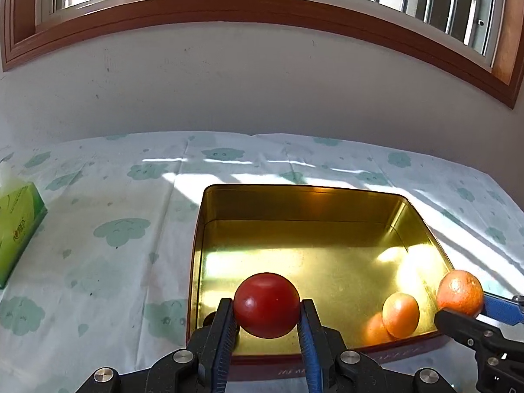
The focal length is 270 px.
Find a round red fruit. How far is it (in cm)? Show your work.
Pixel: (266, 299)
Endpoints: (233, 305), (300, 305)
Apparent size = 300 - 233 = 67 px
Real size ~ 2.8 cm
Depth = focal length * real size / apparent size = 270 * 2.8 / 67 = 11.3 cm
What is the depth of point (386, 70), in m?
0.497
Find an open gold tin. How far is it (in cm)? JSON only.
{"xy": [307, 243], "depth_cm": 28.5}
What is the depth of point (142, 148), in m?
0.404
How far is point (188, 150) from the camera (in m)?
0.408
